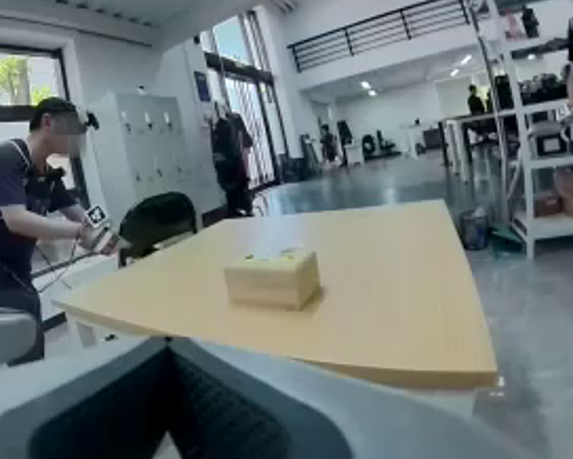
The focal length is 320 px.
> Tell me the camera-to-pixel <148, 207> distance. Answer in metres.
Approximately 1.08 m.
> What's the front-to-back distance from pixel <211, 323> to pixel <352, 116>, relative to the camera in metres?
Approximately 4.71 m.
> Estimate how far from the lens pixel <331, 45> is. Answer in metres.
Approximately 4.66 m.
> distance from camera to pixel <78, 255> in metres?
Approximately 2.60 m.
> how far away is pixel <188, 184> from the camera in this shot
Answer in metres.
Approximately 2.98 m.
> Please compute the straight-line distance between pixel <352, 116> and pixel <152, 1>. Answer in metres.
Approximately 3.74 m.
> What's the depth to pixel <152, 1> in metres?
Approximately 2.43 m.
